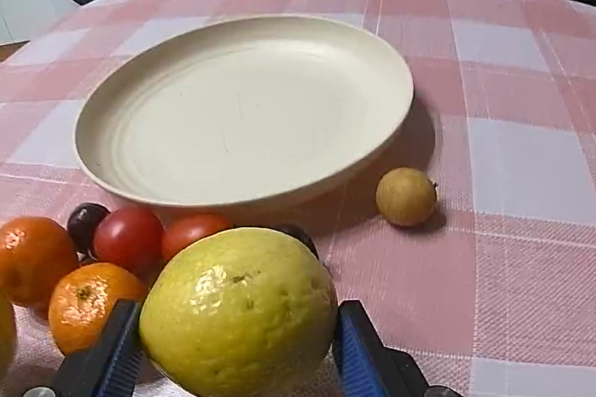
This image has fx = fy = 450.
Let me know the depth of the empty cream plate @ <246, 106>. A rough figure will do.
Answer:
27 cm
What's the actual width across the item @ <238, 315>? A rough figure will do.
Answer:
5 cm
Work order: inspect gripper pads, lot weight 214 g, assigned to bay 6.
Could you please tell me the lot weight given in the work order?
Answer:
The lot weight given is 214 g.
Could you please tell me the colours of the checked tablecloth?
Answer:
The checked tablecloth is pink and white.
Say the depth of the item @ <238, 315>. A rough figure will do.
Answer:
10 cm
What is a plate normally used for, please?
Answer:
Serving or holding food.
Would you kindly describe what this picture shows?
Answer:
A gripper holds a yellow fruit over a table with a checked cloth, where there is an empty plate, some orange, red and dark round fruits, and a small brown round one off to the side.
